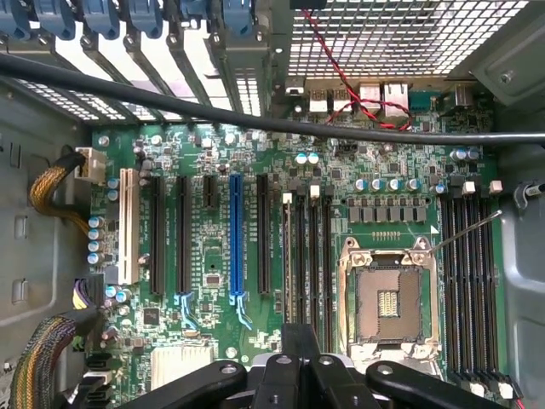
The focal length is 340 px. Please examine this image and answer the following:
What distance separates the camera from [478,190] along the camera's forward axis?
0.811 feet

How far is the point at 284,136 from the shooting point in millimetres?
266

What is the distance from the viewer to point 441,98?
0.26 m

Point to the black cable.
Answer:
(255,119)

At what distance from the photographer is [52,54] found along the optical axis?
15.8cm

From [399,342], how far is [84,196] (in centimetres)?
26.8

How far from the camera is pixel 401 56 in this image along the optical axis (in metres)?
0.20

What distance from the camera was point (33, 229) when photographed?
209 millimetres

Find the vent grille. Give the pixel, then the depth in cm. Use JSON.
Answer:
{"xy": [399, 39], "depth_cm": 18.6}

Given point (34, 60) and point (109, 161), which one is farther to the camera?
point (109, 161)

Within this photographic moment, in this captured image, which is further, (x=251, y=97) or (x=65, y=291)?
(x=65, y=291)

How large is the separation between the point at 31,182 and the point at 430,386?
0.774 feet

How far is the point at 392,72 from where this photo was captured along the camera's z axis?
0.736 ft

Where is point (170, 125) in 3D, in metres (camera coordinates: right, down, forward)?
(-0.081, -0.066, 0.267)

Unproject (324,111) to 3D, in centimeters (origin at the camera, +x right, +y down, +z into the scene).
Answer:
(4.0, -7.3, 25.1)

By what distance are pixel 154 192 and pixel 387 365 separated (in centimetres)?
20.8

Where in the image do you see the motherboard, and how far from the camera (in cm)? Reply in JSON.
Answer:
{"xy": [214, 256], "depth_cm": 26.0}

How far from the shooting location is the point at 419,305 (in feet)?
0.84

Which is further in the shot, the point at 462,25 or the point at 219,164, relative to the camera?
the point at 219,164

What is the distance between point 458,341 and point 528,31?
0.694 feet
